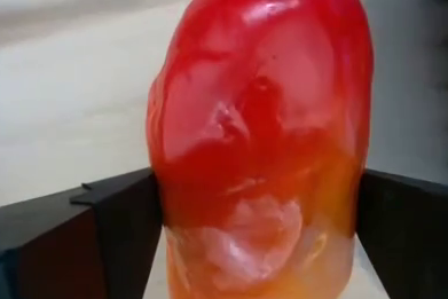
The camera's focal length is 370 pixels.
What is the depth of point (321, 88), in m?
0.083
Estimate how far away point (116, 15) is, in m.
0.200
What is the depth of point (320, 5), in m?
0.083
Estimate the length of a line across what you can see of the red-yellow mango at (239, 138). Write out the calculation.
Actual size ≈ 5.7 cm
Endpoints: (147, 138), (368, 138)
Size in the image = 368 - 147 = 221 px
